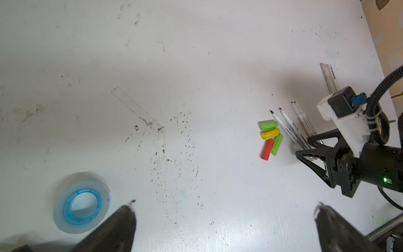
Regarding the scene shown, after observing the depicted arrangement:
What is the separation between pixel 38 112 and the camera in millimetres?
253

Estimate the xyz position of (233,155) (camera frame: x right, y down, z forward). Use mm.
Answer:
(57, 47, 324)

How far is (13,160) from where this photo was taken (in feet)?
0.787

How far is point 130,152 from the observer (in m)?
0.277

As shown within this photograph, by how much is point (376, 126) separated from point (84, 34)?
0.432 m

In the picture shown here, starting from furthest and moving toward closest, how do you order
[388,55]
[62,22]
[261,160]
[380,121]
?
[388,55] > [261,160] > [62,22] > [380,121]

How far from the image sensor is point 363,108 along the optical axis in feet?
0.767

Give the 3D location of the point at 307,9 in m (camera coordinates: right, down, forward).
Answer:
(0.309, -0.316, 0.479)

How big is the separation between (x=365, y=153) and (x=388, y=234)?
1.106 feet

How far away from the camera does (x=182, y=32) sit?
1.098 feet

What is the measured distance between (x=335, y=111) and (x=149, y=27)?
32.0 cm

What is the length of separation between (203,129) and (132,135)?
10.6 centimetres

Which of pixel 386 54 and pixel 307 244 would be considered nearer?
pixel 307 244

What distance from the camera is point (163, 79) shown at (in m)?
0.309

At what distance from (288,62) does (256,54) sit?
0.300 feet

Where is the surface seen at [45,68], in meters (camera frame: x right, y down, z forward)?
(-0.197, -0.070, 0.263)

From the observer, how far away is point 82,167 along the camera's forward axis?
258mm

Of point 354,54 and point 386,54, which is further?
point 386,54

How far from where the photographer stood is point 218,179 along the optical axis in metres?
0.309

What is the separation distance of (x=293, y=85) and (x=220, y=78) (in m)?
0.186

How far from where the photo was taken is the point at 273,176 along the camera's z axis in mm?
342

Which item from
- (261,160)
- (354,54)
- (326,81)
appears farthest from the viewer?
(354,54)

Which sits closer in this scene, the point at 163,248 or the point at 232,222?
the point at 163,248
